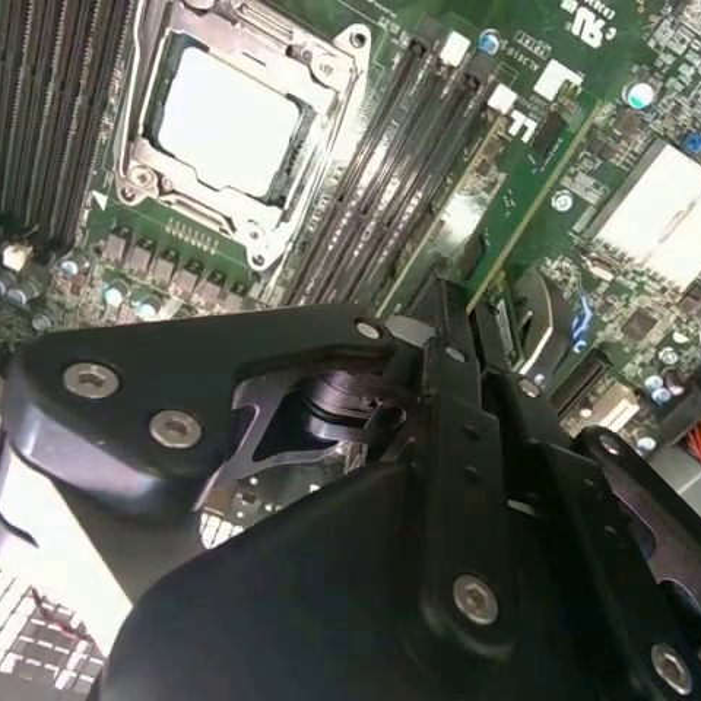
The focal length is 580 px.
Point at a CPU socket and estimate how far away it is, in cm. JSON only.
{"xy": [240, 108], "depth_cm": 20.2}
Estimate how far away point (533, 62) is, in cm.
19.5
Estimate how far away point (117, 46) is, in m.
0.197
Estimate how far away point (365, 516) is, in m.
0.078
